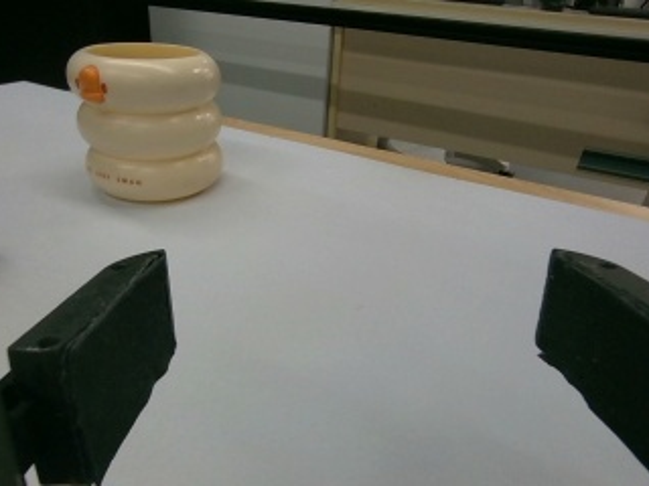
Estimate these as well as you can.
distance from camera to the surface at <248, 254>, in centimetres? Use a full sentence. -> The depth of the surface at <248, 254> is 27.2 cm.
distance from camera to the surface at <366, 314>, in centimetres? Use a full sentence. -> The depth of the surface at <366, 314> is 23.0 cm.
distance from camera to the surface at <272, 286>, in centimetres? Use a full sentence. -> The depth of the surface at <272, 286> is 24.5 cm.
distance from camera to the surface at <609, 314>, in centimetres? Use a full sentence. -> The depth of the surface at <609, 314> is 8.0 cm.
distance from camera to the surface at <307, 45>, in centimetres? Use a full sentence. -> The depth of the surface at <307, 45> is 144.3 cm.
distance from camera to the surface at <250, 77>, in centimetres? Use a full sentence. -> The depth of the surface at <250, 77> is 157.7 cm.
